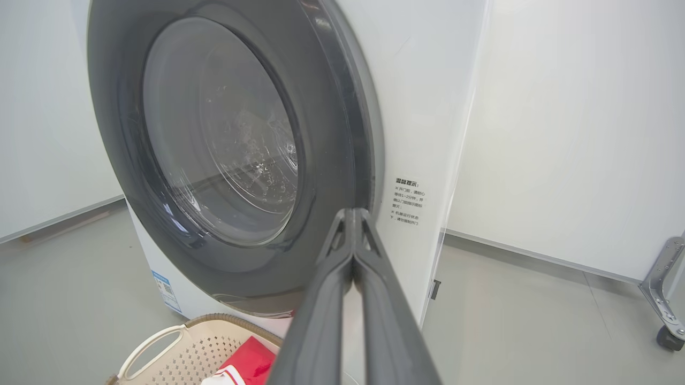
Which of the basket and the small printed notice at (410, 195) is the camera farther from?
The basket.
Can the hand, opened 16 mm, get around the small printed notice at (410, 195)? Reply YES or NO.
NO.
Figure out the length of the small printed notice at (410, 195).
About 48 mm.
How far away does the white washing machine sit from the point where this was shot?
About 229 mm.
